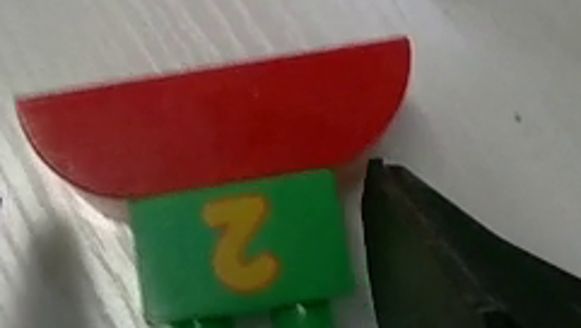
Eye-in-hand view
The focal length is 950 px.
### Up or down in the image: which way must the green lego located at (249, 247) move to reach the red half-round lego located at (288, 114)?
Up.

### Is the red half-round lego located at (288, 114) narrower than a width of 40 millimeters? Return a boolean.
True

